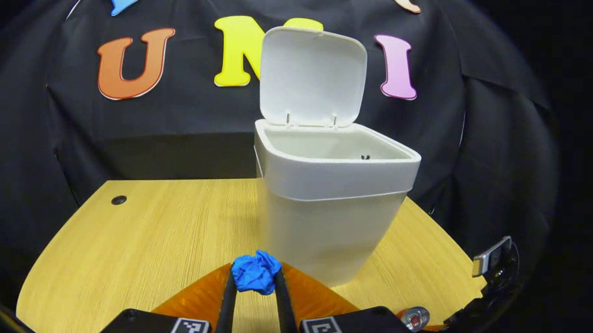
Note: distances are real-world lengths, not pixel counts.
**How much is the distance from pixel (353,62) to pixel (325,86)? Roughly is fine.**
~7 cm

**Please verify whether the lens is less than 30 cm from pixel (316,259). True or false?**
true

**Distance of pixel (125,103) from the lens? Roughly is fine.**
~44 cm

